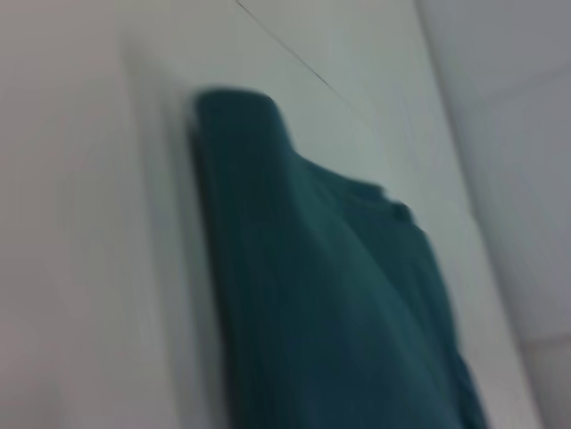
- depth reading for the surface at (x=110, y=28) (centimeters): 27.0
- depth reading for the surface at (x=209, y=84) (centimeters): 32.9
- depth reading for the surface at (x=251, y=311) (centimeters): 26.2
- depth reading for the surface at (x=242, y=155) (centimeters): 28.7
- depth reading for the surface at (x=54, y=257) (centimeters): 19.9
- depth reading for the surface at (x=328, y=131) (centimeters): 46.5
